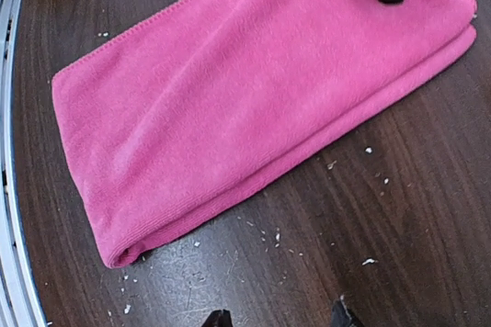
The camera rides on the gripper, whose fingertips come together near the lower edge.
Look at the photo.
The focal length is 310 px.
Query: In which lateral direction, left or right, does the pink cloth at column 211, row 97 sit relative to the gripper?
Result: left
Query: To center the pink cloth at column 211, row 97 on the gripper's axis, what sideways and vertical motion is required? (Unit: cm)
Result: 4.2 cm to the left, 4.6 cm up
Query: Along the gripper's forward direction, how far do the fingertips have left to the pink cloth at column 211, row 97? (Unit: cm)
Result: roughly 12.3 cm
